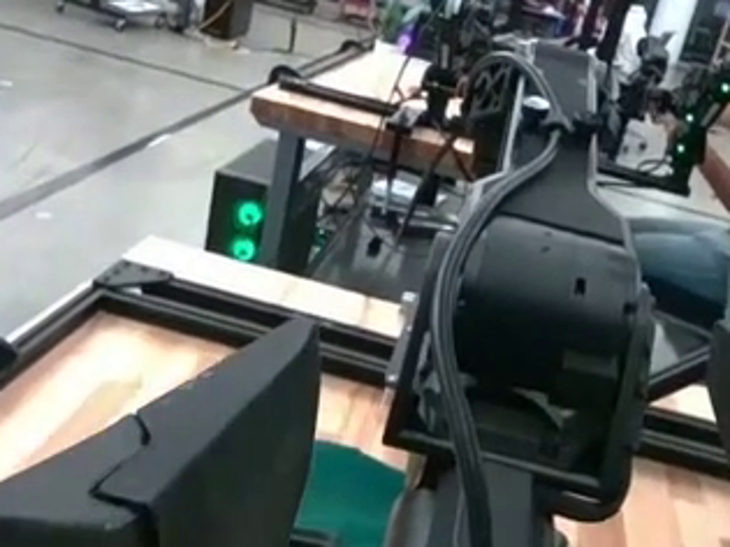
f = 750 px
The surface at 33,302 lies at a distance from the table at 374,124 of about 1.3 m.
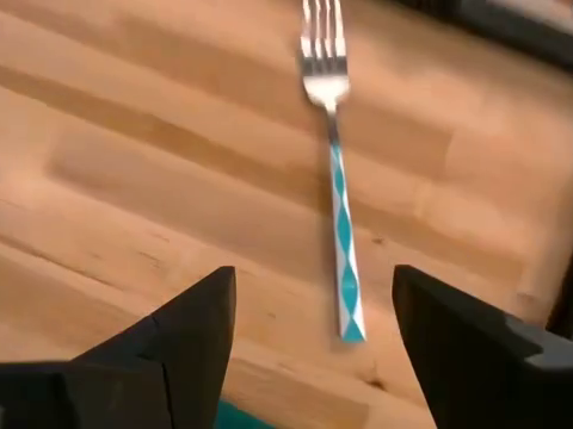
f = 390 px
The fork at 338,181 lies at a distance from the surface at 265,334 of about 0.1 m.
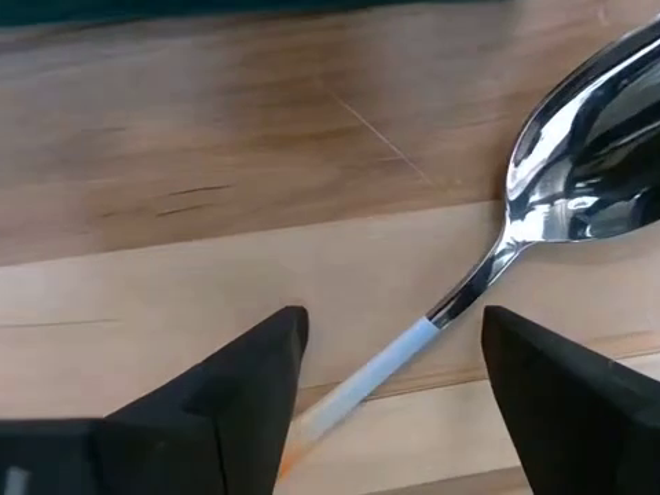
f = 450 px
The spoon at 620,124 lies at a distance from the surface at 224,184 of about 0.1 m.
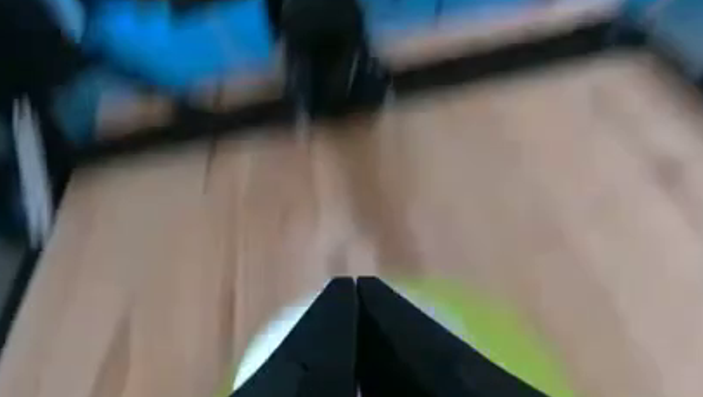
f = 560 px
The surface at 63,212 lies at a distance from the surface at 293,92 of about 0.3 m.
